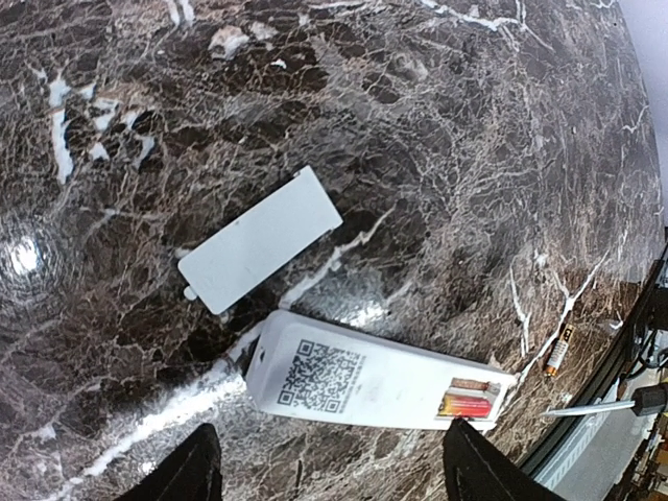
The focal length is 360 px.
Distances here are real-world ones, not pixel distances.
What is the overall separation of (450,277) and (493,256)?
0.119 ft

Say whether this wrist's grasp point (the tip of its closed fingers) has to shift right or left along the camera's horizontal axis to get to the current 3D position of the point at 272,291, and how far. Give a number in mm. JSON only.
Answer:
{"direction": "left", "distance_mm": 22}

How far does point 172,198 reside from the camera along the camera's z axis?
116 mm

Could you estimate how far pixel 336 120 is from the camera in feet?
0.46

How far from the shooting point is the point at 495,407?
17.6cm

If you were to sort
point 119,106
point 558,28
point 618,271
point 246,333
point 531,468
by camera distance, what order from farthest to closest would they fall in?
point 618,271, point 531,468, point 558,28, point 246,333, point 119,106

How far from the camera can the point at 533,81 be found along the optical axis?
0.662 feet

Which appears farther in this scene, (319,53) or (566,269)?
(566,269)

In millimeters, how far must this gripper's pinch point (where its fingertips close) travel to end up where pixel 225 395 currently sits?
56

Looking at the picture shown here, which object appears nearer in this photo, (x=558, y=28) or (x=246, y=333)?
(x=246, y=333)

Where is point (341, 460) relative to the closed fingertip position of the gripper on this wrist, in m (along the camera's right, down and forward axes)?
(0.006, 0.049, 0.064)

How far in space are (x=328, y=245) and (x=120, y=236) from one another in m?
0.08

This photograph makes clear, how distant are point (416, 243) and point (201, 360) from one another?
10.6 centimetres

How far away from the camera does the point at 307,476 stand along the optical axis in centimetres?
14.9

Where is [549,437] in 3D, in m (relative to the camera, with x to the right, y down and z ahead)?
(0.210, 0.174, 0.258)

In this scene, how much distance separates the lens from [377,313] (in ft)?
0.51

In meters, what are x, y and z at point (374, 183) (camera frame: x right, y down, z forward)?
(0.021, -0.029, 0.150)

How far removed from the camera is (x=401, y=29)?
151 mm

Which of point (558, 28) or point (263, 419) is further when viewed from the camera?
point (558, 28)

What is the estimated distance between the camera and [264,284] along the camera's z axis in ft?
0.44

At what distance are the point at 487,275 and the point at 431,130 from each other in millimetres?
86

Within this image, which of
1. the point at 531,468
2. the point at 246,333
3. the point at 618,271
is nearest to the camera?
the point at 246,333

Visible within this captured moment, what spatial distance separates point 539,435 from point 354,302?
0.800 feet

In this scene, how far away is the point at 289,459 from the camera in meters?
0.14

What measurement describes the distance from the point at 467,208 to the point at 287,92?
0.11m

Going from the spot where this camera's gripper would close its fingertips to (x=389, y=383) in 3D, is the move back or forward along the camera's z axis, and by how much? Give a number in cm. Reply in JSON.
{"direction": "forward", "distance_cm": 4.4}

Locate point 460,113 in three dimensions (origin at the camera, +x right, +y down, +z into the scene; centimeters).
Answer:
(7.2, -7.3, 17.1)
